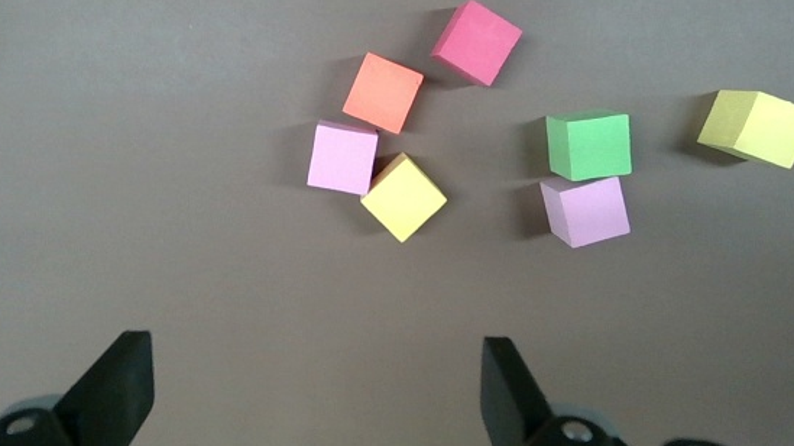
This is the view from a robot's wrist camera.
<question>Once the picture is rotated 180 degrees, which would have the larger top-origin y pixel value, the green block at (587, 141) or the pale purple block at (587, 213)?</question>
<answer>The green block.</answer>
<question>Suppose the image is a map with north at the top. Is the pink block at (475, 45) north of the green block at (587, 141)?</question>
<answer>Yes.</answer>
